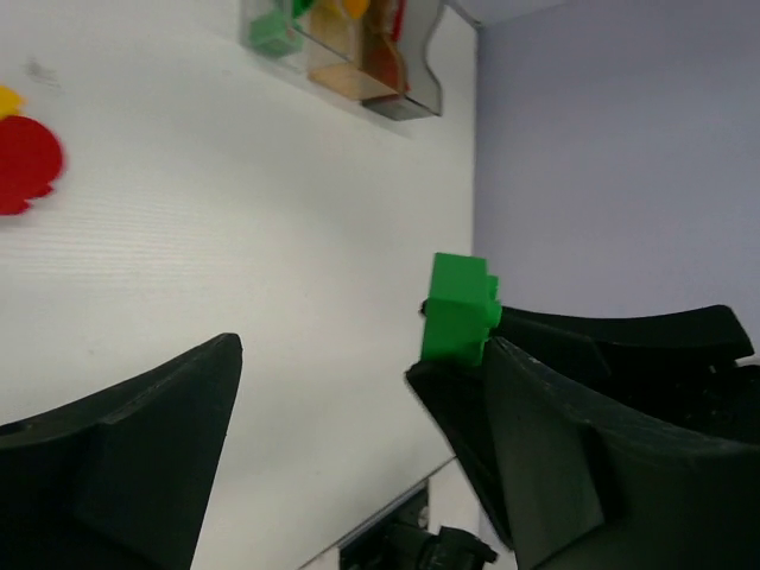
depth of the containers - 42 cm
the green lego range from camera - 14 cm
est. distance the containers at x=346, y=54 to the green lego at x=462, y=309 - 36 cm
